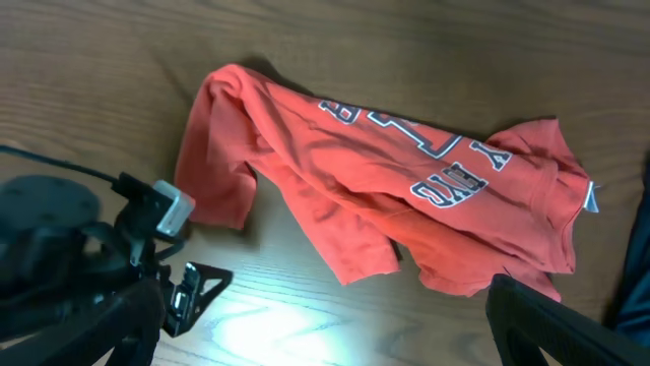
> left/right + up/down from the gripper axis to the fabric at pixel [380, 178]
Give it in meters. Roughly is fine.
0.07 meters right, then 0.08 meters down.
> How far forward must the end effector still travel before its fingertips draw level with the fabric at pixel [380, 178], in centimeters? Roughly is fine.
Roughly 28 centimeters.
